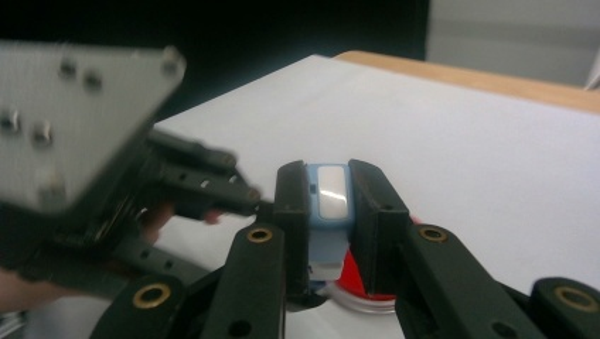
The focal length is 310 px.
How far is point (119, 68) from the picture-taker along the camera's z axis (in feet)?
0.311

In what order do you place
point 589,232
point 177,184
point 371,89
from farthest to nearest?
point 371,89
point 589,232
point 177,184

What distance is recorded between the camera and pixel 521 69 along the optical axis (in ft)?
4.617

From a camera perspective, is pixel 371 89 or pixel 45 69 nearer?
pixel 45 69

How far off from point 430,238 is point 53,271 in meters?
0.126

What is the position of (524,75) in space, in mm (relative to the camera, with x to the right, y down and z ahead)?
(1042, -434, 1413)

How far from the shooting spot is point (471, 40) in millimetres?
1495

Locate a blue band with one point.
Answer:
[329, 212]

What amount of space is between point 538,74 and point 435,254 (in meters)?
1.736

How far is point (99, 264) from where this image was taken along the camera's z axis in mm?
117

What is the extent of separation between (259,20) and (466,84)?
49.8cm

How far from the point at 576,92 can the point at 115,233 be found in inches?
19.62

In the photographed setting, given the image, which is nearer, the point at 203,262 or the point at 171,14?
the point at 203,262

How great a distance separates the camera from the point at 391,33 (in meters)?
1.192

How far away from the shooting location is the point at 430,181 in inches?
10.66

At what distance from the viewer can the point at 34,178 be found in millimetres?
73

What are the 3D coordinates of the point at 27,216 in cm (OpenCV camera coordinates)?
(-9.5, 1.7, 10.6)

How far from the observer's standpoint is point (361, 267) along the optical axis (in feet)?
0.271
